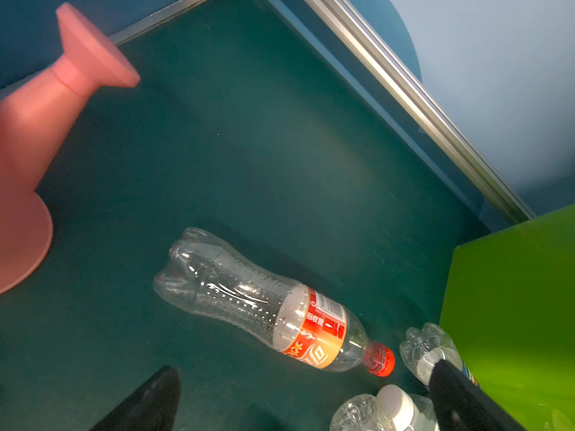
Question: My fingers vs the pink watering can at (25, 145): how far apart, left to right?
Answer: Relative to the jaws, the side-to-side position of the pink watering can at (25, 145) is 15.6 centimeters left.

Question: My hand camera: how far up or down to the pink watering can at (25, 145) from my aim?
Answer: In the eye-in-hand camera, the up/down gap between the gripper's aim and the pink watering can at (25, 145) is 6.4 centimeters up.

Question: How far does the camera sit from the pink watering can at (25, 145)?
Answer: The pink watering can at (25, 145) sits 14.1 centimeters from the camera.

